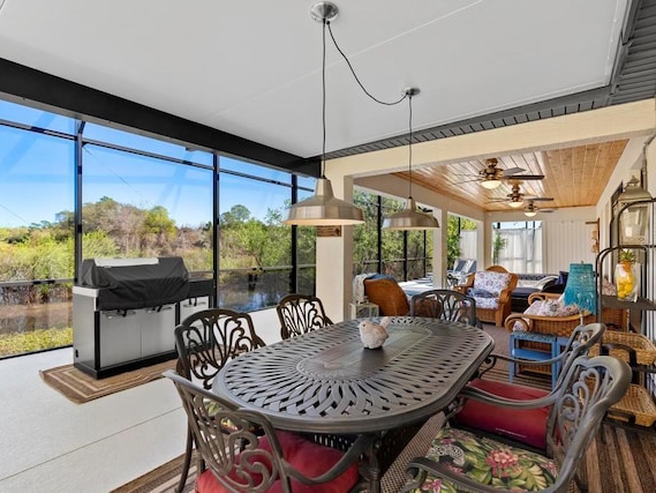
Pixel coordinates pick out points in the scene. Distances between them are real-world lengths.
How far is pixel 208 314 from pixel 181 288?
2122mm

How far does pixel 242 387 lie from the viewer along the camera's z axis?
1.57m

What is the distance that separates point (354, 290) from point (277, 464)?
4.60m

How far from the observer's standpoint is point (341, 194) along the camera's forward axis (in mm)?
4891

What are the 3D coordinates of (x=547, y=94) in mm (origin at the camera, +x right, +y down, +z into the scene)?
(1781, -1236, 2803)

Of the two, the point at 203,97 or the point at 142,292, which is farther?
the point at 142,292

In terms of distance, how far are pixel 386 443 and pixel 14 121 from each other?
4694mm

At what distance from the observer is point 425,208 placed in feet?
27.2

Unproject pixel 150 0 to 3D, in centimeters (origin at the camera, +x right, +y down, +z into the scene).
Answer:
(-90, -125, 182)

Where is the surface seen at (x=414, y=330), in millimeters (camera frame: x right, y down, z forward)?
(632, 613, 2545)

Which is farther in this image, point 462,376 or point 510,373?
point 510,373

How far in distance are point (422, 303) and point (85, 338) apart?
3.51 metres

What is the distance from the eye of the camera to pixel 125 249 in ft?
14.7

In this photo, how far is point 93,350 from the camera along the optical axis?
3.57m

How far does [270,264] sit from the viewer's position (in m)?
5.79

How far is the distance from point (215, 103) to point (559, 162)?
15.5 feet

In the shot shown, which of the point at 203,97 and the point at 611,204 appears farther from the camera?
the point at 611,204

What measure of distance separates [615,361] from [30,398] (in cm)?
408

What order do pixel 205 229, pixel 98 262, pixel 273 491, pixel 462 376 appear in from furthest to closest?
pixel 205 229
pixel 98 262
pixel 462 376
pixel 273 491

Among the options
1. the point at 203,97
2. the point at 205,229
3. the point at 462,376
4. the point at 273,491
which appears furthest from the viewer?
the point at 205,229

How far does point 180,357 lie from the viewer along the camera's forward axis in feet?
6.34

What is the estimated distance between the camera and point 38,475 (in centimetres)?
208

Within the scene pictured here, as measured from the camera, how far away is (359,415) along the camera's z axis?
1.28 m
